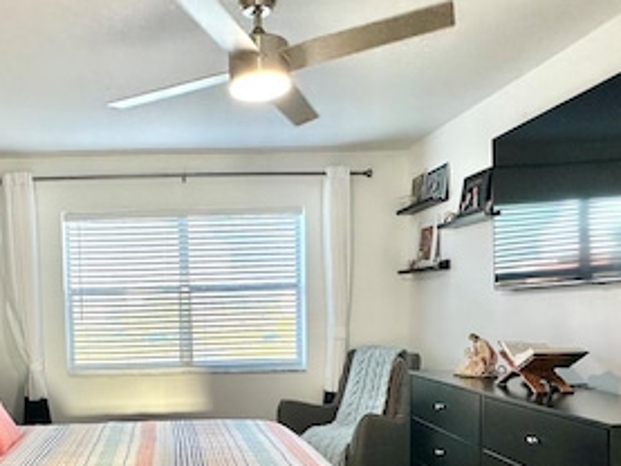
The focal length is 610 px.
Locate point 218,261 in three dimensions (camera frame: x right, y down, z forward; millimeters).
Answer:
(-716, 225, 4631)

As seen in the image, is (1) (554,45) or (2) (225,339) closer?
(1) (554,45)

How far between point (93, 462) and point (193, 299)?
2.42 meters

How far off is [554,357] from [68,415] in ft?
10.8

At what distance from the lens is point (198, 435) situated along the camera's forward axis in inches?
106

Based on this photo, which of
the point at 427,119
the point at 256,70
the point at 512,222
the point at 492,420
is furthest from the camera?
the point at 427,119

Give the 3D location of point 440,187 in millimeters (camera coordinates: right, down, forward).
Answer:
(774, -250, 4330)

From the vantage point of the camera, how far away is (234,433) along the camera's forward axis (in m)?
2.77

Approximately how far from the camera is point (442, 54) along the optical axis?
317 cm

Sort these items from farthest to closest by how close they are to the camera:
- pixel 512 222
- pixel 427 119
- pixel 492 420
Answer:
1. pixel 427 119
2. pixel 512 222
3. pixel 492 420

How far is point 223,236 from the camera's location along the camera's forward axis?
4655 millimetres

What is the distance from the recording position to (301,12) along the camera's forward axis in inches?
99.5

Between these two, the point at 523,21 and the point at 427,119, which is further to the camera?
the point at 427,119

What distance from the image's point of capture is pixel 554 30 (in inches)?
119

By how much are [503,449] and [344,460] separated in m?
1.17

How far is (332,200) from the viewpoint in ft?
15.6

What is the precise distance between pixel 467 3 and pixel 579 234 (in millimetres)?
1062

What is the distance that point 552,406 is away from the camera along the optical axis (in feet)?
8.10

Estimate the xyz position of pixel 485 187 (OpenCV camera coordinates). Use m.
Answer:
(0.90, -0.21, 3.76)

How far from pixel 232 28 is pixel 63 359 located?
10.3ft

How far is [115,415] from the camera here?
4312 mm

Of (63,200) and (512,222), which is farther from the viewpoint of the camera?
(63,200)

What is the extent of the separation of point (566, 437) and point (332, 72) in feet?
6.28
